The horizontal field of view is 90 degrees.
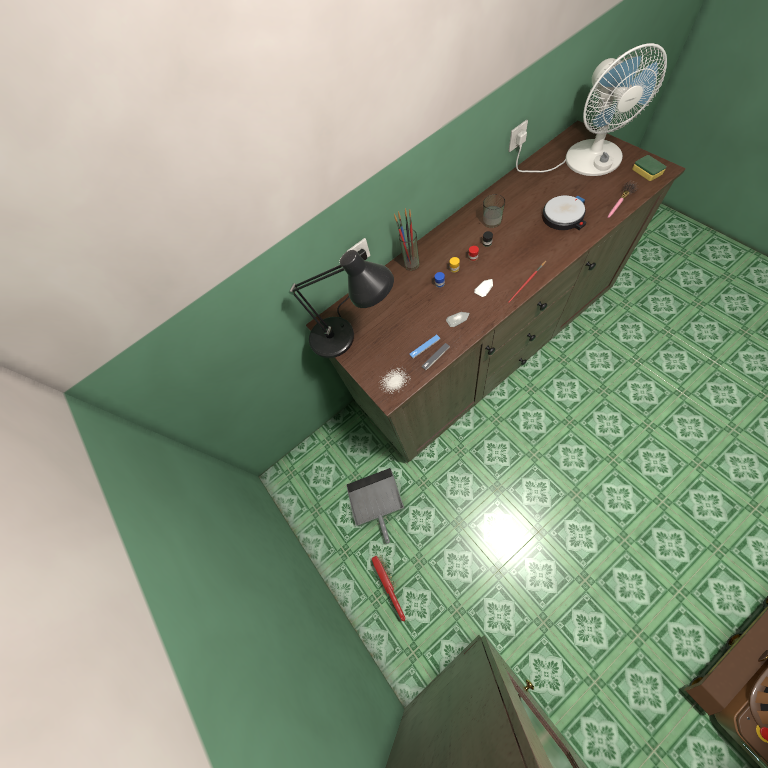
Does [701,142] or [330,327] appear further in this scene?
[701,142]

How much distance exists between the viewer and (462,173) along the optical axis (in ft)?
4.72

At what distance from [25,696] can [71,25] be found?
3.215 ft

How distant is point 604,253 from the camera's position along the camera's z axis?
1610 millimetres

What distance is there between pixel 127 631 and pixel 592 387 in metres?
2.04

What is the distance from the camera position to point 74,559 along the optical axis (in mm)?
687

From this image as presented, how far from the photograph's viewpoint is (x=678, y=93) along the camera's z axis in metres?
1.95

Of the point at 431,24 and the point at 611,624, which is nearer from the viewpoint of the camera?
the point at 431,24

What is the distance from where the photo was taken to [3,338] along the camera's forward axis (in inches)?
33.35

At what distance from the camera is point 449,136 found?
1273 millimetres

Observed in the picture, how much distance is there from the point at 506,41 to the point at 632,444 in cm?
168.9

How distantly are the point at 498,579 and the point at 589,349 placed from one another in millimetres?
1261

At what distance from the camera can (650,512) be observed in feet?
5.52

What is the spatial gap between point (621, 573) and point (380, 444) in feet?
3.94

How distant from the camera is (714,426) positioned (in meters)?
1.79

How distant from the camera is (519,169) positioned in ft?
5.27

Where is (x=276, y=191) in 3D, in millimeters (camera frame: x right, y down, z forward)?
(-288, -515, 1019)

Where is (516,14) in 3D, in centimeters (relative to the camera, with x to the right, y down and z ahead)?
(38.9, -108.5, 111.8)

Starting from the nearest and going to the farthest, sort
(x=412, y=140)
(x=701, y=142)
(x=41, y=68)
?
(x=41, y=68)
(x=412, y=140)
(x=701, y=142)

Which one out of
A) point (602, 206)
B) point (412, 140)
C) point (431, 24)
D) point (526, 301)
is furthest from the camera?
point (602, 206)

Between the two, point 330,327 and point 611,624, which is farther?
point 611,624

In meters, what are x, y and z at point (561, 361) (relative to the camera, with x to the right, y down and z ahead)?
(0.953, -0.121, 2.044)

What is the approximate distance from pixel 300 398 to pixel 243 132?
44.06 inches
